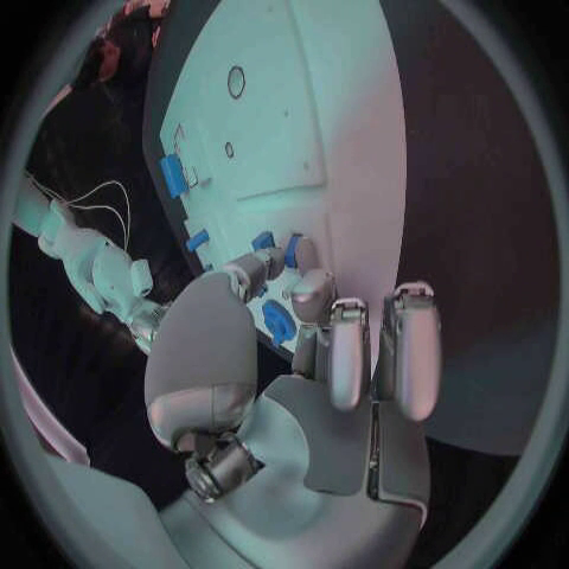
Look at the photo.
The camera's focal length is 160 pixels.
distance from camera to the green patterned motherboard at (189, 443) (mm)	not in the image
